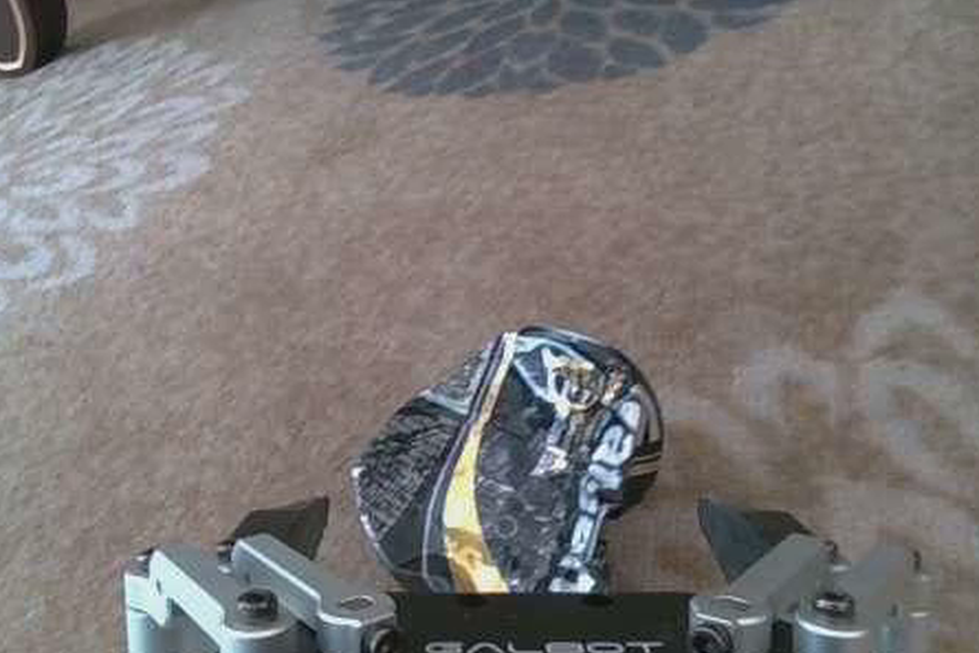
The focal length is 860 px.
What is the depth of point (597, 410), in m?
0.247
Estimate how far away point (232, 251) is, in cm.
45.0
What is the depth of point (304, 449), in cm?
33.0
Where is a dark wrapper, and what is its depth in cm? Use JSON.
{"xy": [515, 454], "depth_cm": 25.8}
